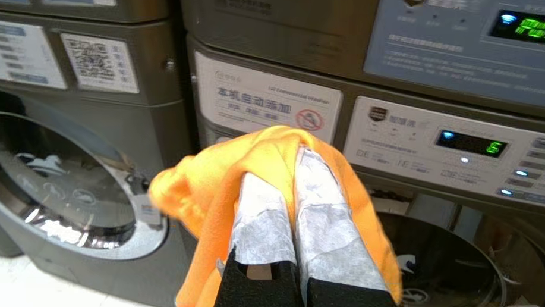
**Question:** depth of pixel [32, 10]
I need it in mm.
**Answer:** Looks like 501 mm.

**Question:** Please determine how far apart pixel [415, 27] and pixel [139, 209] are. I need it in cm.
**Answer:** About 64.3 cm, straight-line.

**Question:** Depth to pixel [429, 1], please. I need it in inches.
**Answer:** Around 13.8 in.

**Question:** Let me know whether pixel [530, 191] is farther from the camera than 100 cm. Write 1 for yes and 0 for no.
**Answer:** 0

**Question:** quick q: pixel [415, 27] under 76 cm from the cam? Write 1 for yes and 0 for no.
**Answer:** 1

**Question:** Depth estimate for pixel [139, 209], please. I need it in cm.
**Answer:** Somewhere near 80.3 cm.

